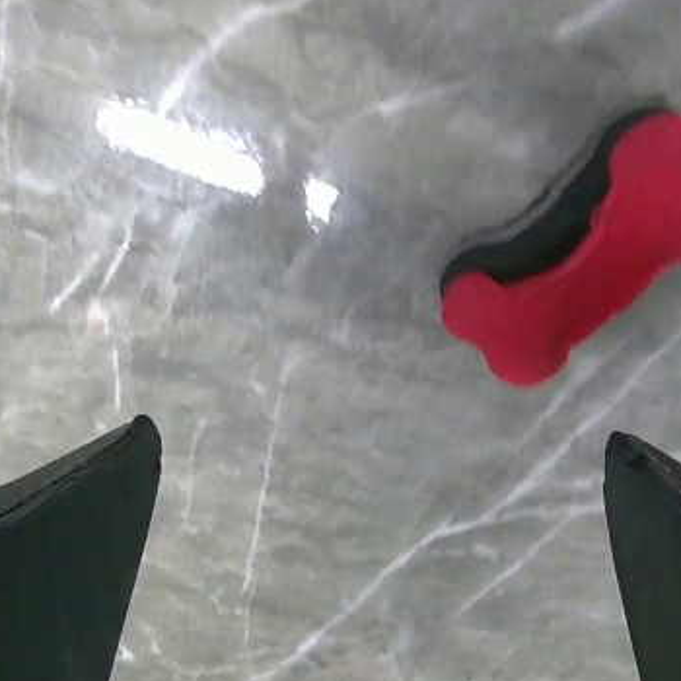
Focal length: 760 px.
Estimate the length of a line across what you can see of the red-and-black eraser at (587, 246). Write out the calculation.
True span: about 3.7 cm
Endpoints: (545, 188), (630, 304)
Span in the image = sqrt((630 - 545)^2 + (304 - 188)^2) = 144 px
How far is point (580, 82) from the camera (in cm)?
17.7
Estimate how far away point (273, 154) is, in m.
0.188
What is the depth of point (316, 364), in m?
0.216
